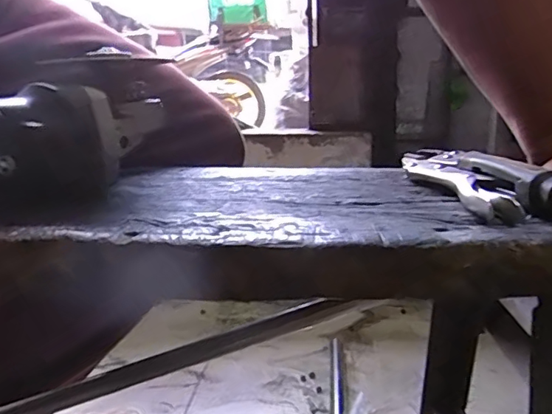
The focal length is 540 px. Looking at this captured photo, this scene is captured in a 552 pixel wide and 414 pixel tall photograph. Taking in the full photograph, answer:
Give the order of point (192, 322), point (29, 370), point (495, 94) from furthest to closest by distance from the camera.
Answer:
point (192, 322) > point (29, 370) > point (495, 94)

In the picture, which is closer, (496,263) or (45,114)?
(496,263)

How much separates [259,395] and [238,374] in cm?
7.0

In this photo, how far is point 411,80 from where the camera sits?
1172 millimetres

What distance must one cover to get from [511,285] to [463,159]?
5.60 inches

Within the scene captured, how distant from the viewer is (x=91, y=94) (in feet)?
1.189

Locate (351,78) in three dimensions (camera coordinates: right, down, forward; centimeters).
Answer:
(16.6, -28.0, 116.1)

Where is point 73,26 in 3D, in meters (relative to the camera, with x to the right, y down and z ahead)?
(-0.167, -0.151, 0.473)

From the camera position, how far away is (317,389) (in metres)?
0.836

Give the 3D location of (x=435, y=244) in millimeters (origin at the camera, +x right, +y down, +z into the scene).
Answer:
(80, 19, 260)

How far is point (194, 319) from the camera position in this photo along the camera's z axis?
1152 millimetres

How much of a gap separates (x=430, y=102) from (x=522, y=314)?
39.01 inches

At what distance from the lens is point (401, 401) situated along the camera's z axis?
778 millimetres

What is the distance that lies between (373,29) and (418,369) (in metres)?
0.713

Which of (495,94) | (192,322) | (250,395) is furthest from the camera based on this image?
(192,322)

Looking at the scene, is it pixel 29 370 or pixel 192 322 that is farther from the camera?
pixel 192 322

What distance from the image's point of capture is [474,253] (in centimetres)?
25.6

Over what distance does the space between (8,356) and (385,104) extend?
885mm

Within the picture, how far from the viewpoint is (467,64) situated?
1.154 ft

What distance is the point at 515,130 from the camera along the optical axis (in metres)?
0.337

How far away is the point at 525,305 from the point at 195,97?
1.304 ft

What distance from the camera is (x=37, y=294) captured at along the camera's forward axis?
23.40 inches
